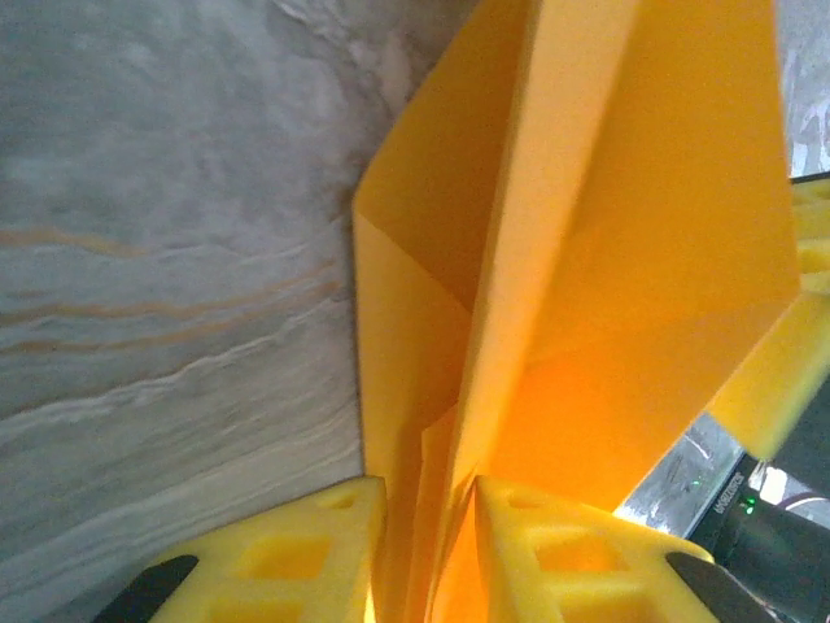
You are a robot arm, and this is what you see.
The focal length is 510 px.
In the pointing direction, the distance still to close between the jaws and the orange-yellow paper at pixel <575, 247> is 2.3 cm.
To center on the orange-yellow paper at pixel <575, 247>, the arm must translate right.
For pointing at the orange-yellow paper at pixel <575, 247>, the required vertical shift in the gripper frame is up.
